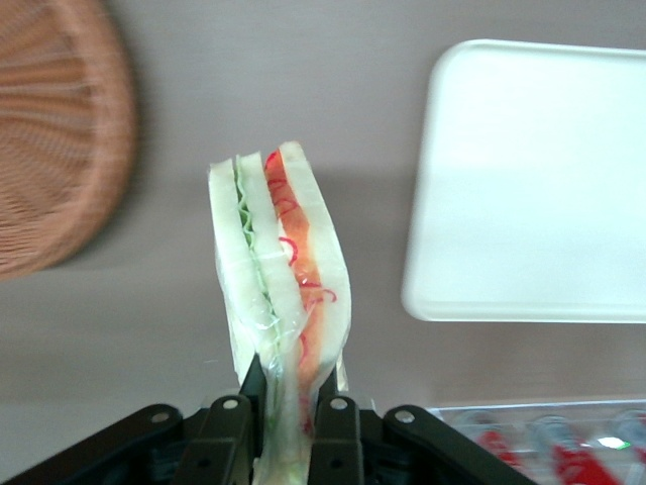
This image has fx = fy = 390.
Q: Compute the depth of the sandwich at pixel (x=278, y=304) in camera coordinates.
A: 5.4 inches
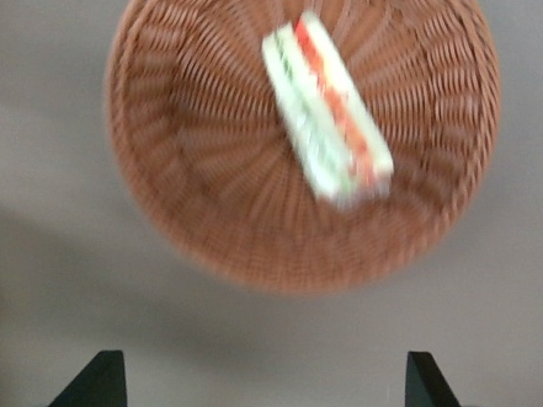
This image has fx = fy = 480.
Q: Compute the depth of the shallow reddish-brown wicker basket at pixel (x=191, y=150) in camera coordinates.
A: 16.3 inches
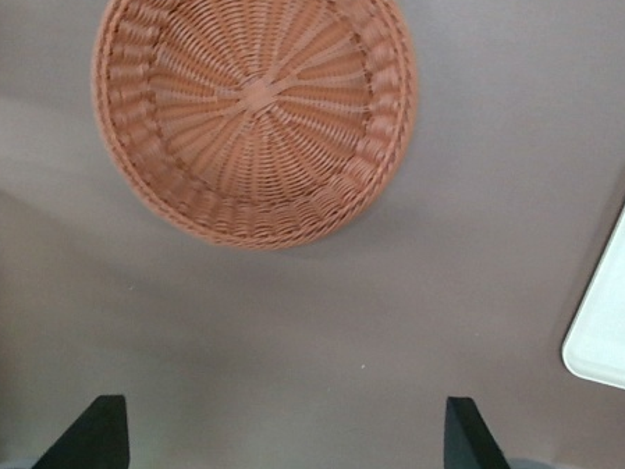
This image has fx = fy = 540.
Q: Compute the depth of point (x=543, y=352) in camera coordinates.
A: 23.6 inches
